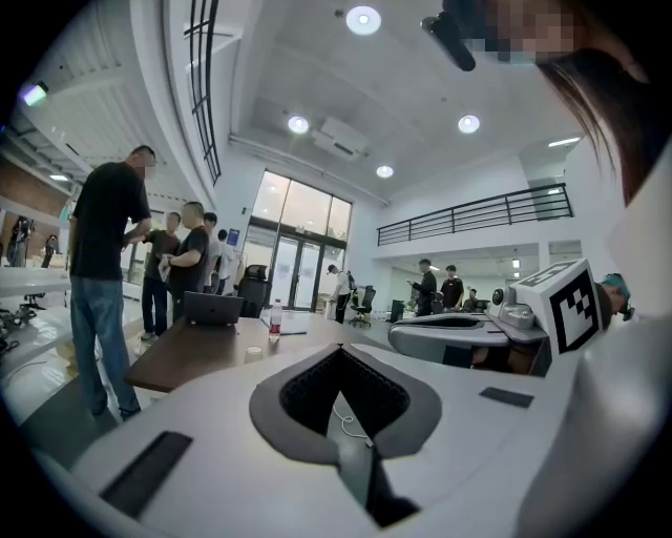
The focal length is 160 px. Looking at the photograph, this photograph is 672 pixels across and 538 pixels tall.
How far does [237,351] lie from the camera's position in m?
0.559

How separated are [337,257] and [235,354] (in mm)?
4953

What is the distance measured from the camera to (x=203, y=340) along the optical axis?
1.786ft

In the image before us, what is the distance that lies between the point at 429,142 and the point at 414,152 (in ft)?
1.871

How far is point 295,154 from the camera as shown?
13.461 ft

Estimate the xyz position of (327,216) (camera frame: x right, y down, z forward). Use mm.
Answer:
(-389, -1656, 5243)

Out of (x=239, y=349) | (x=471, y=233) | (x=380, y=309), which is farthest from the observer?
(x=380, y=309)

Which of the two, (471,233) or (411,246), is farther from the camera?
(411,246)

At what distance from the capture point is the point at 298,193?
4763mm

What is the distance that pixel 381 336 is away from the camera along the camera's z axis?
11.184 ft

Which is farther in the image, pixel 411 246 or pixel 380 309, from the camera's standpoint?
pixel 380 309

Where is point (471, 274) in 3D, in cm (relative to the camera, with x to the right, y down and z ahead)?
(419.1, 28.7, 412.9)

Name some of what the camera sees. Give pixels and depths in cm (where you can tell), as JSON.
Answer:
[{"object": "bottle", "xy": [275, 317], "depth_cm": 79.1}, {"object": "tabletop", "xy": [189, 356]}, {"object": "laptop", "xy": [213, 308], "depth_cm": 68.4}, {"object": "cup", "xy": [253, 352], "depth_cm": 44.9}]

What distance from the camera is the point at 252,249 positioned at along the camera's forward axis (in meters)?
4.084

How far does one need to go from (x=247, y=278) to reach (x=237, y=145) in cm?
438.3

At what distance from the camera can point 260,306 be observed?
157.2 centimetres

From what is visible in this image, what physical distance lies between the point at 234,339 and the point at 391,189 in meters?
6.307

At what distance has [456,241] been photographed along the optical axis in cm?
351.5
